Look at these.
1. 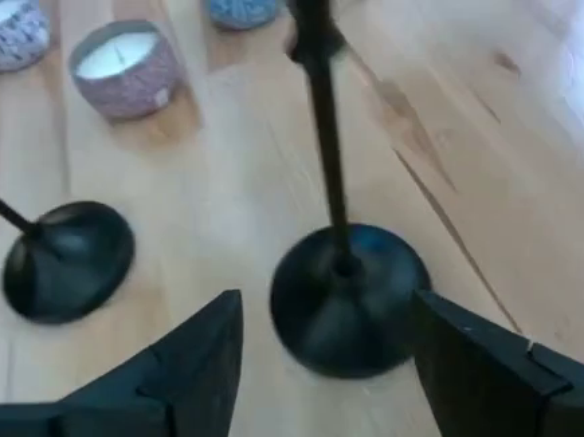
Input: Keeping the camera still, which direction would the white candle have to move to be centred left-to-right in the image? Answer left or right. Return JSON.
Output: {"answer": "right"}
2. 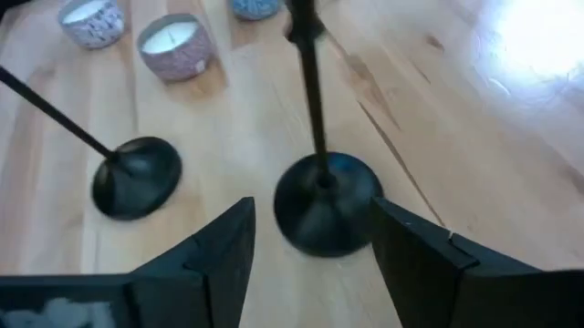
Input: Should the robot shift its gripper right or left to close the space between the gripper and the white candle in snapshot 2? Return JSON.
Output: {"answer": "left"}
